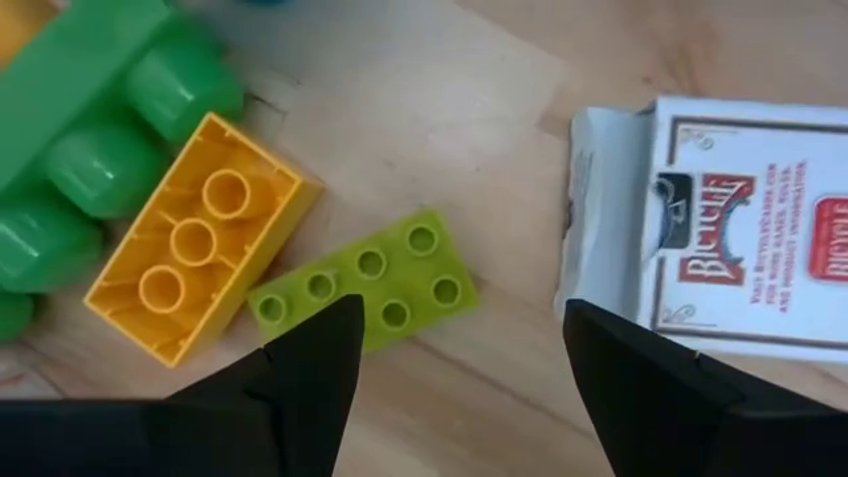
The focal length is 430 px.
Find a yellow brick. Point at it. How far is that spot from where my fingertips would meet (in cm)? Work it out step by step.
Where the fingertips would meet: at (465, 314), depth ≈ 10.9 cm
Yellow brick: at (199, 235), depth ≈ 12.0 cm
Ahead = object depth − fingertip depth = 12.0 − 10.9 = 1.1 cm
Right of the fingertips ≈ -7.3 cm
Down from the fingertips ≈ -2.0 cm
Straight-line distance = √(ahead² + right² + down²) = √(1.1² + (-7.3)² + (-2.0)²) = 7.6 cm
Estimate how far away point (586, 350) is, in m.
0.093
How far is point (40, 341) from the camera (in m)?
0.144
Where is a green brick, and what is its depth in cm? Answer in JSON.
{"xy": [92, 133], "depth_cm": 11.4}
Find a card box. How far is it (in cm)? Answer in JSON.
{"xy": [742, 239], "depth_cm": 11.2}
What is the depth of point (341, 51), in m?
0.135
